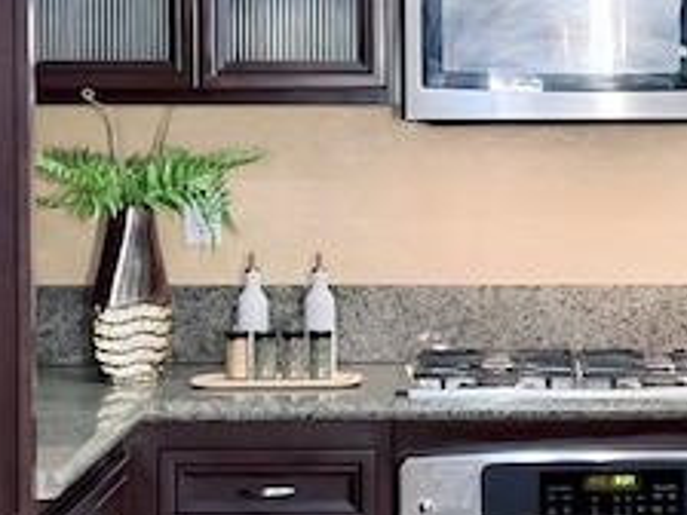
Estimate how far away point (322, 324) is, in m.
3.703
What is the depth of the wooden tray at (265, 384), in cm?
350.9
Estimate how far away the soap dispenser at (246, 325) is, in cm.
364.9
